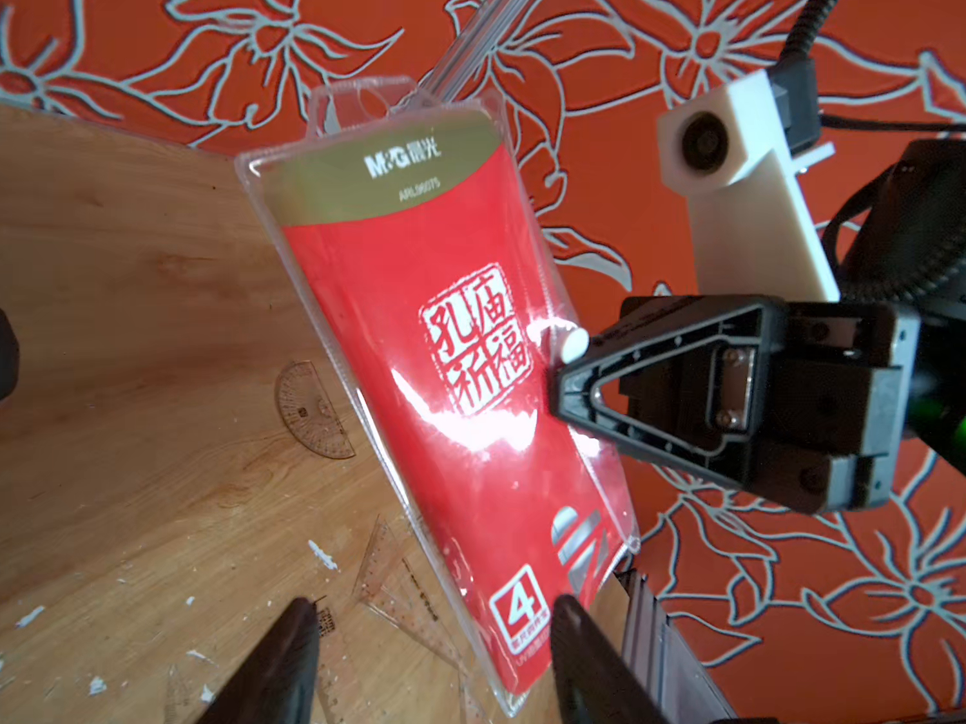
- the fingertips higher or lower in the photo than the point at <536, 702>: higher
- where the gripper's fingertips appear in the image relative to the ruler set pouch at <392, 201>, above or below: below
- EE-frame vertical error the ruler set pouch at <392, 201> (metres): up 0.072
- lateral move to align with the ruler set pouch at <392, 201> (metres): left 0.012
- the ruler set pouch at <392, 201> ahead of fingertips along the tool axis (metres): 0.074
